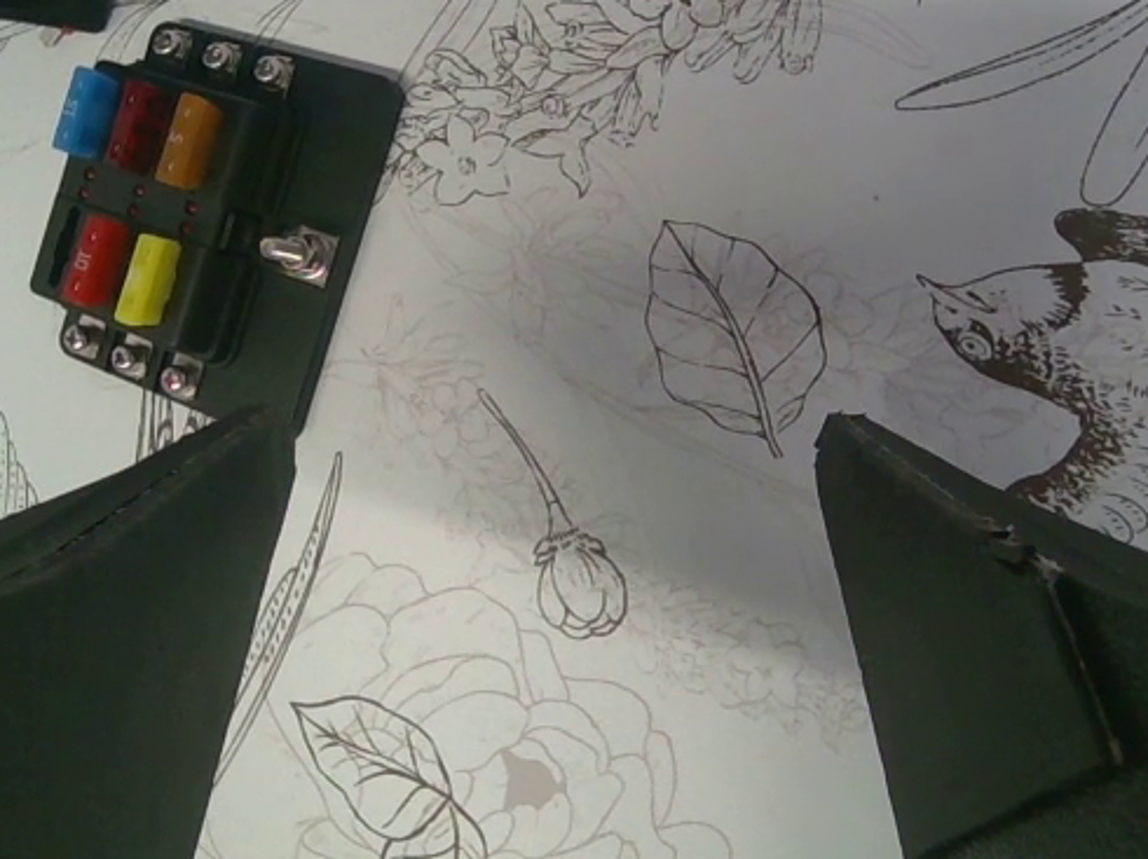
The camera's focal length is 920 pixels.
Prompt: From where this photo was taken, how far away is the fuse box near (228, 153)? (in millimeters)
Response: 194

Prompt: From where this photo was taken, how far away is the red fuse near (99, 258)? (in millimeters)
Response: 195

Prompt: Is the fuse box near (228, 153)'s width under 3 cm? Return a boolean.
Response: false

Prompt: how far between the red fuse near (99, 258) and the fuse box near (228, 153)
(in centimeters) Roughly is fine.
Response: 4

